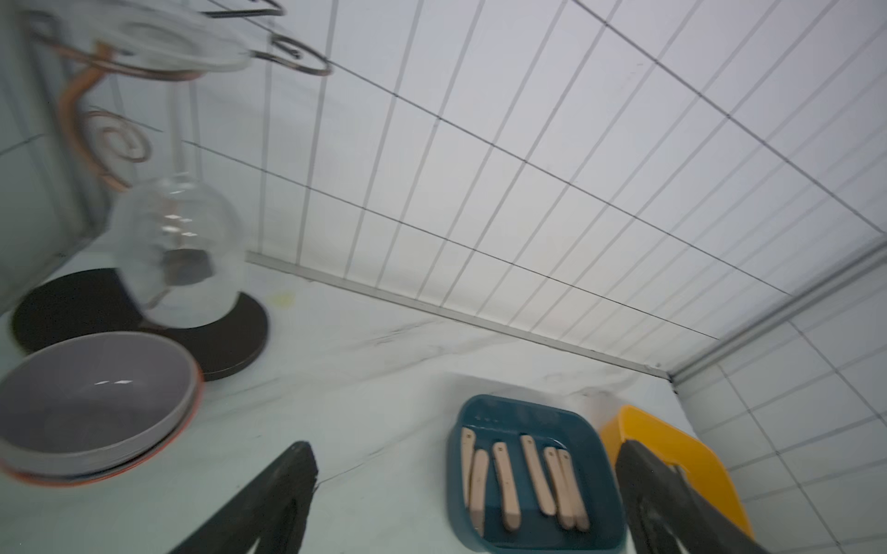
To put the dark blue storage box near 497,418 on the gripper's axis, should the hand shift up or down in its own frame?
down
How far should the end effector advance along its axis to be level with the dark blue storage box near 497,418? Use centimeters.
roughly 27.3cm
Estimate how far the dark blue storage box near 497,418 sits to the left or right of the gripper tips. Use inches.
right by 2.3in
